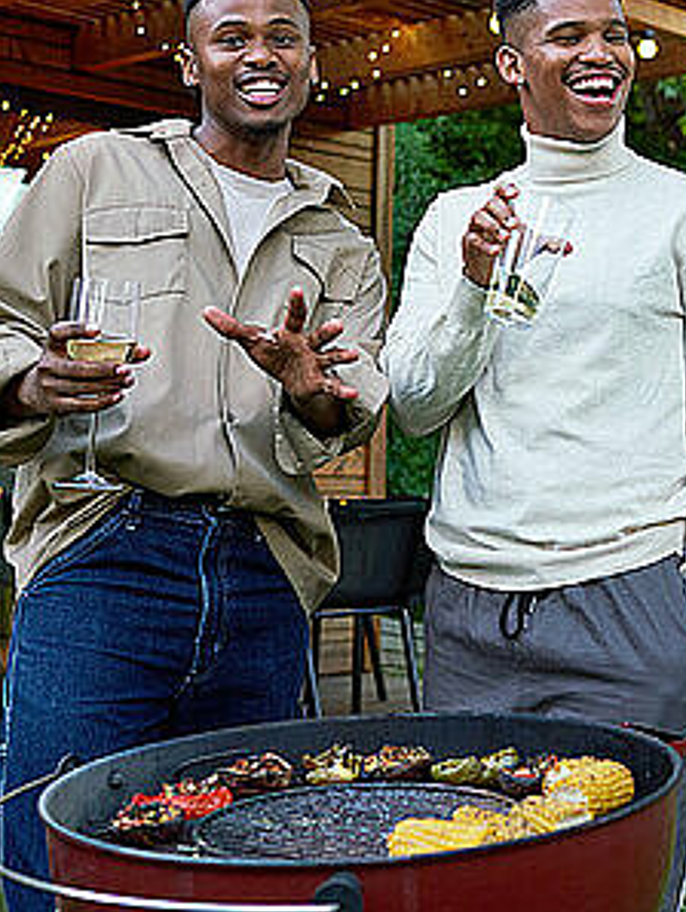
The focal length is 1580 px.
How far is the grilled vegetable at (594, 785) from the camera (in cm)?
149.1
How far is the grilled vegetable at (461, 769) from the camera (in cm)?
164.2
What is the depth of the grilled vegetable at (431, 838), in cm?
134.8
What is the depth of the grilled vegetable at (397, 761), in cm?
166.2
